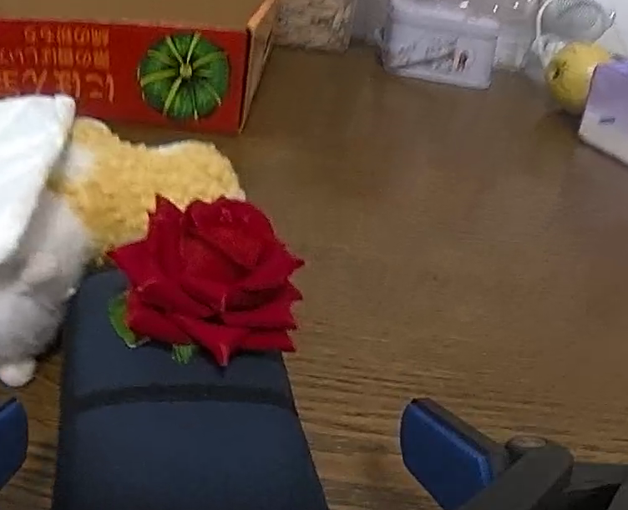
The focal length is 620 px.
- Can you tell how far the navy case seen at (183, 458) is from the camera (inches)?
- About 6 inches.
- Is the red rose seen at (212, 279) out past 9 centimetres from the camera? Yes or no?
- Yes.
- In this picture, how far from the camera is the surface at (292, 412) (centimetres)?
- About 17 centimetres.
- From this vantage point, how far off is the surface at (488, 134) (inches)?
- About 18 inches.
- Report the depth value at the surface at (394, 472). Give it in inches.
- About 7 inches.
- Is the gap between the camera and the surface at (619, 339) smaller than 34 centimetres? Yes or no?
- Yes.
